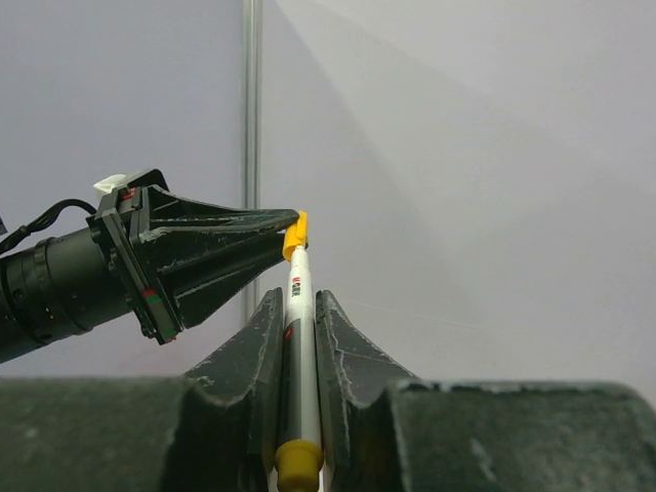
the spot at pixel column 420, row 308 distance to camera: 82 cm
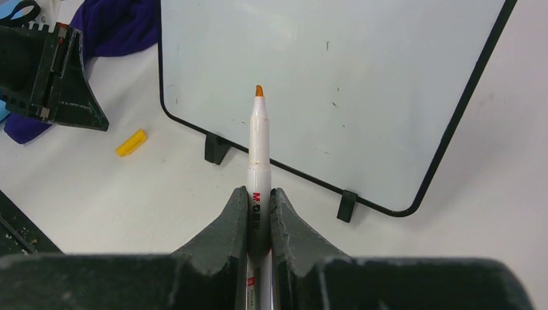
the spot at pixel column 121, row 299 distance to camera: 3 cm
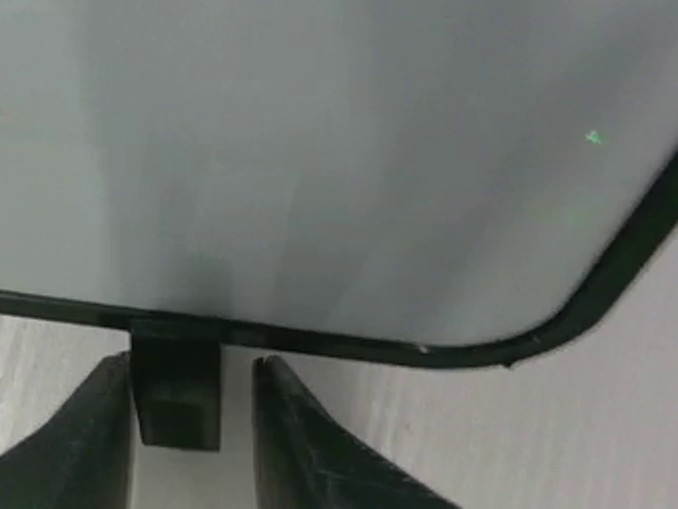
the spot at pixel column 467, row 456 distance to camera: 16 cm
